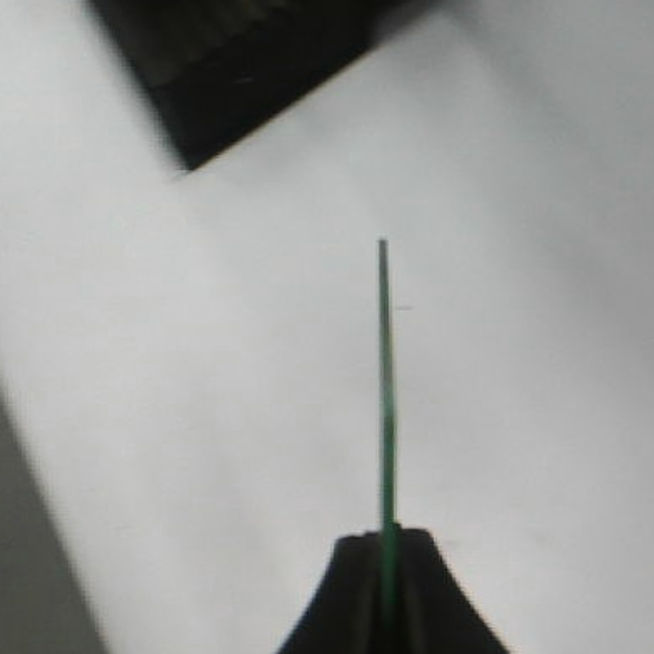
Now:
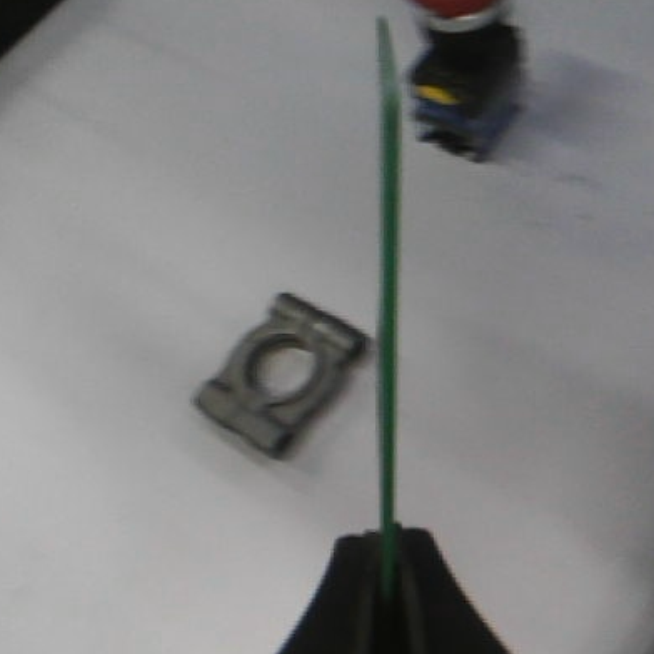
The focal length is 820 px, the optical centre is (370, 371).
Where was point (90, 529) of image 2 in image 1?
[630, 495]
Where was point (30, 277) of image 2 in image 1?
[582, 182]
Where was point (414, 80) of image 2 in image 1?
out of view
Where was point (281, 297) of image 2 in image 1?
out of view
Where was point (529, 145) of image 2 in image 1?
out of view
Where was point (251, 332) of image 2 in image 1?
out of view
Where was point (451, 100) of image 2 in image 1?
out of view
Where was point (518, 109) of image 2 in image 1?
out of view
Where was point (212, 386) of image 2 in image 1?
out of view
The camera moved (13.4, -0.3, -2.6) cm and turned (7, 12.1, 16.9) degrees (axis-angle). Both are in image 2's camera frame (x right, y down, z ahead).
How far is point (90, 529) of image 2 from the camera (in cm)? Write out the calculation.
In image 1: (630, 495)
Lens distortion: small
Corrected for the turn = (630, 495) rotated by (-7, -12.1, -16.9) degrees = (493, 536)
Parallax in x = 493 - 90 = 403 px
Pixels from centre = 493 - 370 = 123 px
Depth = (focal length · move right - pixels from centre · move ahead) / parallax = (820 · 13.4 - 123 · (-2.6)) / 403 = (10988 - (-319.8)) / 403 = 11307.8 / 403 = 28.1 cm
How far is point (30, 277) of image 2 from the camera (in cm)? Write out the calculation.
In image 1: (582, 182)
Lens distortion: small
Corrected for the turn = (582, 182) rotated by (-7, -12.1, -16.9) degrees = (358, 262)
Parallax in x = 358 - 30 = 328 px
Pixels from centre = 358 - 370 = -12 px
Depth = (focal length · move right - pixels from centre · move ahead) / parallax = (820 · 13.4 - (-12) · (-2.6)) / 328 = (10988 - 31.2) / 328 = 10956.8 / 328 = 33.4 cm
